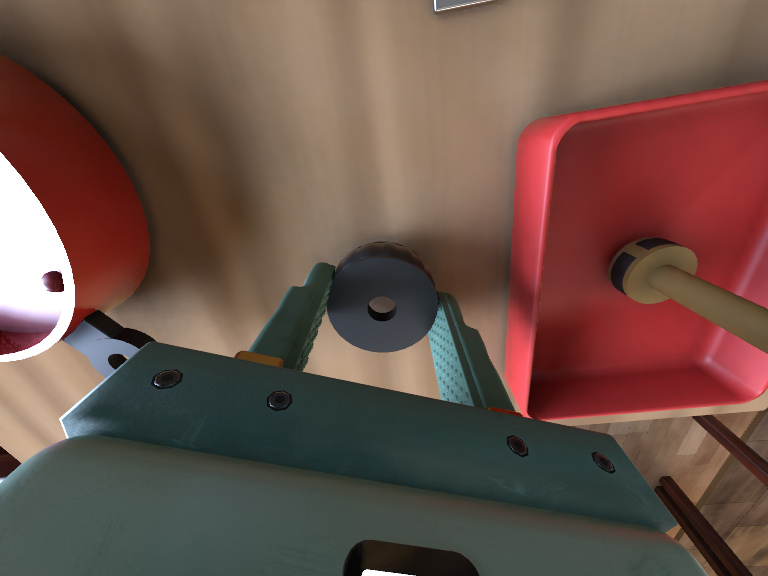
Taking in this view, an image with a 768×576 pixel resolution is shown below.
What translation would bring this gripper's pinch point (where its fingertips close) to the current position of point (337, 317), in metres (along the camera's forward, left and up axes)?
(-0.010, 0.022, -0.011)

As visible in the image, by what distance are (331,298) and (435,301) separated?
5.0 cm

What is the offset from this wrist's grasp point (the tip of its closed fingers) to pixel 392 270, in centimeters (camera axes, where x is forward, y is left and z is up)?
(-2.3, -0.4, 1.1)

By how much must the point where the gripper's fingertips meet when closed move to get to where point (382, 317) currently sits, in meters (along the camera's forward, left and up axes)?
(-0.006, 0.000, -0.012)

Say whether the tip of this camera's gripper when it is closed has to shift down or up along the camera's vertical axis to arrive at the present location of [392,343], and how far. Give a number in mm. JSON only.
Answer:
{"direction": "down", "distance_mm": 25}

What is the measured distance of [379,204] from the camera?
0.148 meters

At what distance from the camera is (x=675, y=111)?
0.123 metres

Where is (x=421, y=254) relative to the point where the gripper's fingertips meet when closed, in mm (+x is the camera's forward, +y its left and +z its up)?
(8, -22, 22)

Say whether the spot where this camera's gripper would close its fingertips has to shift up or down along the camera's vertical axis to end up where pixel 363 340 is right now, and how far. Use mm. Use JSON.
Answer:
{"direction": "down", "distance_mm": 24}

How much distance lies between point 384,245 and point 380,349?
0.054 meters

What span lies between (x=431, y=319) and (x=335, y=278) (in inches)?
2.00

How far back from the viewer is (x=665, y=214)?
0.474 ft

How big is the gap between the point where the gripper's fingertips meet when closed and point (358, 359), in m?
0.065

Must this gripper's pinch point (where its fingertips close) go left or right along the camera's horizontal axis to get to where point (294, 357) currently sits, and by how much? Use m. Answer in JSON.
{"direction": "left", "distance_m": 0.026}

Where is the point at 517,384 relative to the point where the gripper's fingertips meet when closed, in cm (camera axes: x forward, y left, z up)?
(1.8, -8.0, -5.4)

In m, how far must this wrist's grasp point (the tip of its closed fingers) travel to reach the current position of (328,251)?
0.039

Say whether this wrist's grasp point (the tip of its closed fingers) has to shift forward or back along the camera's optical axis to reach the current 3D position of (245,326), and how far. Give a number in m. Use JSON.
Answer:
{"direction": "forward", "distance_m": 0.032}

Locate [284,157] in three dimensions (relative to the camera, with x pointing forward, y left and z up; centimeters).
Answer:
(13.8, 4.8, 6.3)

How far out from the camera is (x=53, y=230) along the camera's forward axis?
0.351 ft

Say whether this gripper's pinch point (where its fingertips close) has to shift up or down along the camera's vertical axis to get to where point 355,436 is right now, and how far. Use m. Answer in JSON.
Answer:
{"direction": "down", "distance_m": 0.024}
